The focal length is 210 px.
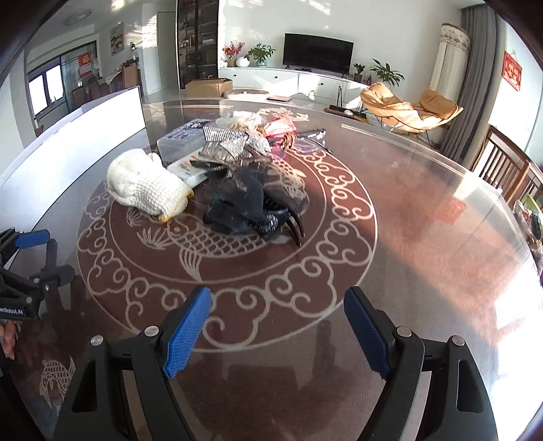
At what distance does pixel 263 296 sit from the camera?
0.469ft

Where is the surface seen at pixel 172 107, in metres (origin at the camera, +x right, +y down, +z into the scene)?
(-0.286, -0.350, 0.454)

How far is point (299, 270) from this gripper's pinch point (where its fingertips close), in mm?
35

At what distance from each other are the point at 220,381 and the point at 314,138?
0.994ft

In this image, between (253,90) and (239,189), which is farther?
(253,90)

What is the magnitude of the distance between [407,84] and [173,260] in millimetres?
3008

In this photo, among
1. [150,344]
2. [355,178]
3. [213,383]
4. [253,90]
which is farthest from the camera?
[253,90]

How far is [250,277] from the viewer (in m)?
0.152

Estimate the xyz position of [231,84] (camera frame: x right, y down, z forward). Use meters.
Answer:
(-0.607, -2.059, 2.313)

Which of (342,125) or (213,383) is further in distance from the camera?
(342,125)

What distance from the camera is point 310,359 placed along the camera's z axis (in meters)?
0.115

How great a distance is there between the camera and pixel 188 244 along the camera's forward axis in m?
0.168

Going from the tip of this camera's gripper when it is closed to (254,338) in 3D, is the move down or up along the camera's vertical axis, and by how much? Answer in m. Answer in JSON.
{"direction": "down", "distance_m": 0.032}

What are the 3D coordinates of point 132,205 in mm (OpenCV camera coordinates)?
(-151, -29, 182)

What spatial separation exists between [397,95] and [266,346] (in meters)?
2.974

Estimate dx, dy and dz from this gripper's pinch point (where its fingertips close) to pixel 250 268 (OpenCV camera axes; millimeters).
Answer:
(-19, -9, 28)

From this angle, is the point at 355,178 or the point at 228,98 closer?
the point at 355,178

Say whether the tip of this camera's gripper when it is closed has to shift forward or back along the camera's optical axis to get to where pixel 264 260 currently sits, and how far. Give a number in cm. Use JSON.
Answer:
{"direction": "forward", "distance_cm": 3.4}

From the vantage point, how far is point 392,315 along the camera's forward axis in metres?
0.135

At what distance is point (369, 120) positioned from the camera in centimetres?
182.8

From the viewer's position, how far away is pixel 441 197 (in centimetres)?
24.8

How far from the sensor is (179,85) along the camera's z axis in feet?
8.525

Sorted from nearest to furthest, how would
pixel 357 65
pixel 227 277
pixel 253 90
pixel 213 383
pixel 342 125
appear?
pixel 213 383 < pixel 227 277 < pixel 342 125 < pixel 357 65 < pixel 253 90

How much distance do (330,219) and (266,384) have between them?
15.2 cm

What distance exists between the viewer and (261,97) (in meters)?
2.170

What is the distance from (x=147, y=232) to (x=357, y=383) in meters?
0.213

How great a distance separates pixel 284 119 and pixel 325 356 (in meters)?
0.313
